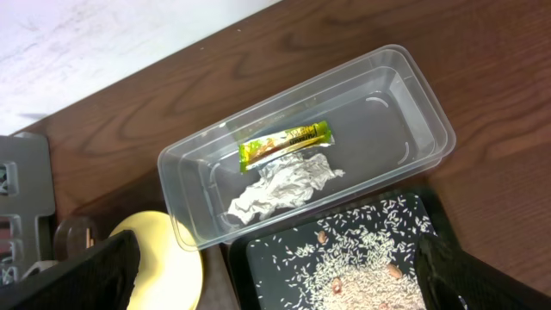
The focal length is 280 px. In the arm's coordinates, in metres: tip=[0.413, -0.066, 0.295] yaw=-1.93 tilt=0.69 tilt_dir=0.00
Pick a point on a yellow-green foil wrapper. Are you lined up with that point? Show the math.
Yellow-green foil wrapper: at (267, 147)
Going straight down, the gripper lands at: (335, 224)
Error right in the picture: about -0.088 m
Error up in the picture: about 0.106 m
Picture right, in the arm's axes = (cos(yaw), sin(yaw)) = (cos(-1.93), sin(-1.93)) = (-0.352, -0.936)
Picture up, in the arm's axes = (-sin(yaw), cos(yaw)) = (0.936, -0.352)
Move = error right * picture right + error up * picture up = -0.088 * (-0.352, -0.936) + 0.106 * (0.936, -0.352) = (0.130, 0.045) m
Target = tip + move = (0.413, -0.066) + (0.130, 0.045) = (0.543, -0.021) m
Distance to move = sqrt(0.130^2 + 0.045^2) = 0.138 m
Lined up (within 0.02 m)? 0.138 >= 0.02, so no
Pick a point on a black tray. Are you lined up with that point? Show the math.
Black tray: at (251, 258)
Going straight down, the gripper lands at: (335, 224)
Error right in the picture: about -0.119 m
Error up in the picture: about -0.049 m
Picture right, in the arm's axes = (cos(yaw), sin(yaw)) = (cos(-1.93), sin(-1.93)) = (-0.352, -0.936)
Picture up, in the arm's axes = (-sin(yaw), cos(yaw)) = (0.936, -0.352)
Move = error right * picture right + error up * picture up = -0.119 * (-0.352, -0.936) + (-0.049) * (0.936, -0.352) = (-0.004, 0.129) m
Target = tip + move = (0.413, -0.066) + (-0.004, 0.129) = (0.409, 0.063) m
Distance to move = sqrt((-0.004)^2 + 0.129^2) = 0.129 m
Lined up (within 0.02 m)? 0.129 >= 0.02, so no
